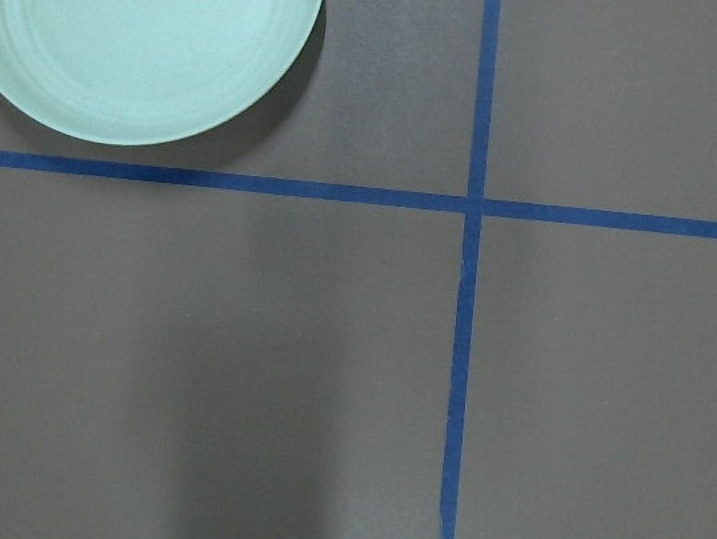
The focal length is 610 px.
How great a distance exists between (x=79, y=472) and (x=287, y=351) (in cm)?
14.4

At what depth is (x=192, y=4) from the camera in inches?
14.88

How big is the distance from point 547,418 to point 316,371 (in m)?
0.138

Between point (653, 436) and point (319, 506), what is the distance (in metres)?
0.200

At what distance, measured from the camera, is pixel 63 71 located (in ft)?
1.197

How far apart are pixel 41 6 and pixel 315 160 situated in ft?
0.632

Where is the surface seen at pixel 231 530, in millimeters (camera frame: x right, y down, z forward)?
(-75, 154, 362)

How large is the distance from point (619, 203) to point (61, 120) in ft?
1.091

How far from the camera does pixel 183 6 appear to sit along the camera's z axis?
37.8cm

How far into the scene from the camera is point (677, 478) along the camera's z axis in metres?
0.362

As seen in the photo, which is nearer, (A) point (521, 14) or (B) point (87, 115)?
(B) point (87, 115)

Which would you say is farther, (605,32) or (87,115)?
(605,32)

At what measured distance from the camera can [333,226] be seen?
1.229 feet

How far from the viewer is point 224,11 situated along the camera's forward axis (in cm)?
37.7

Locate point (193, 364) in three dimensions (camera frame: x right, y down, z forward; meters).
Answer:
(-0.099, 0.058, 0.369)

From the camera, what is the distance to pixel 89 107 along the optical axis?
36.1 cm

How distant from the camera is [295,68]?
382 mm

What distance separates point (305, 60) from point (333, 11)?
36 millimetres

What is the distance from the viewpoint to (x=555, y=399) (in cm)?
36.6

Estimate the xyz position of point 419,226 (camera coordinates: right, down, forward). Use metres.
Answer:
(0.037, -0.026, 0.374)
